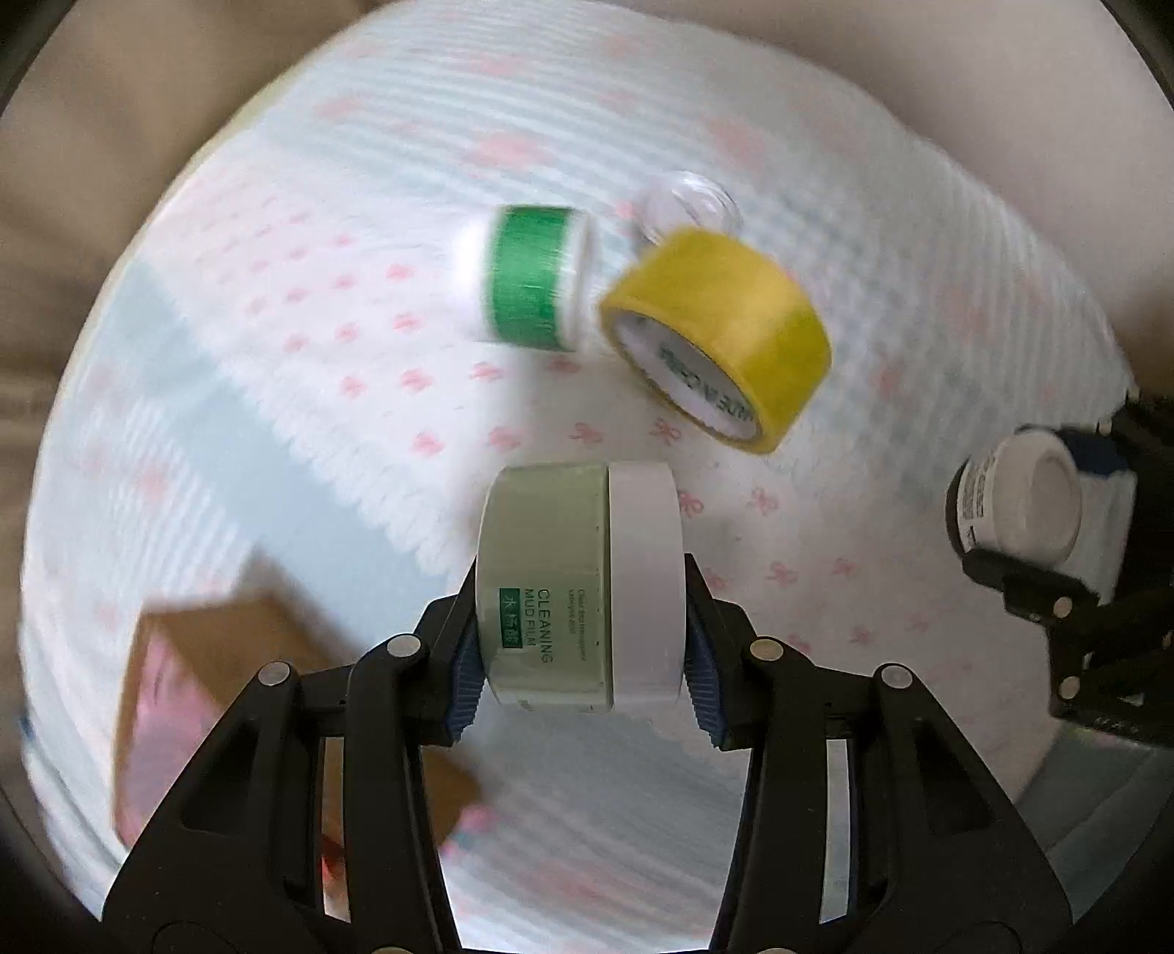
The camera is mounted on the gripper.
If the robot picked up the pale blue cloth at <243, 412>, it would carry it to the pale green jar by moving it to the right in the frame.
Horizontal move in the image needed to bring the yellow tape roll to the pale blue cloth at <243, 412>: left.
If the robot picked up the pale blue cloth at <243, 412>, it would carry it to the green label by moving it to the right in the frame.
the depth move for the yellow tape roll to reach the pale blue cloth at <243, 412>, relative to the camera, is farther
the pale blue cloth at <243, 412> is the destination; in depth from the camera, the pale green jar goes farther
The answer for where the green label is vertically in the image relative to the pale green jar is up.
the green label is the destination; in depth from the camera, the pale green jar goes farther
